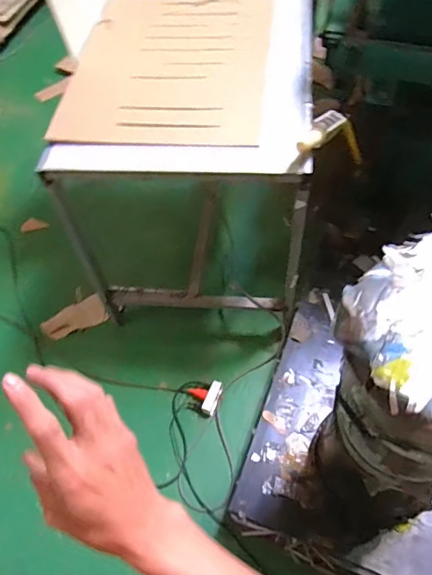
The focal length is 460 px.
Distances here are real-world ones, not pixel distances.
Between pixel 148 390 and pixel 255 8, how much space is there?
4.105 feet

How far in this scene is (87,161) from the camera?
1.107 metres

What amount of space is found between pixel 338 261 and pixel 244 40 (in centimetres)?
79.9

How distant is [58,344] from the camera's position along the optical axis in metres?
1.789

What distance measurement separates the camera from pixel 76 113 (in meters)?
1.180

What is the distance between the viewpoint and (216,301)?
1.573m

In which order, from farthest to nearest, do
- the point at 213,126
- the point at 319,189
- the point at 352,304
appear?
the point at 319,189 → the point at 213,126 → the point at 352,304

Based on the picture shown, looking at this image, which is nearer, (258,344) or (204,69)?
(204,69)

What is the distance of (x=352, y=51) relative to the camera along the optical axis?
1408mm

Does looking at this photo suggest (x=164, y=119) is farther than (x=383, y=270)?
Yes

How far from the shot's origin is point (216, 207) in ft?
6.133

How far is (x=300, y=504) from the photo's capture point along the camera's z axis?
1.235 metres

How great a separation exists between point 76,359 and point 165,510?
1.515 m

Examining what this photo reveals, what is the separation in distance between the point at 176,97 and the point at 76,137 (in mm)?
288

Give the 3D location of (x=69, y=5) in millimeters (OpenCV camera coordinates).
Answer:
(-423, -813, 1350)

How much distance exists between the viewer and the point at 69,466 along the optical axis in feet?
1.021

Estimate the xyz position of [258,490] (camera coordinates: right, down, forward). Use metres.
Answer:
(0.118, 0.570, 1.253)

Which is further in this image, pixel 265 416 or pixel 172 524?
pixel 265 416

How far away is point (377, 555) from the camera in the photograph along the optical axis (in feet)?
3.938

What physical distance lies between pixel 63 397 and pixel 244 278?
1.549m

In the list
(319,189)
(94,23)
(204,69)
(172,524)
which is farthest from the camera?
(319,189)

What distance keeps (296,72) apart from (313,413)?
0.953 metres

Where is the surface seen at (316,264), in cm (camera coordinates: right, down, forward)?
(37.5, -8.2, 173.6)
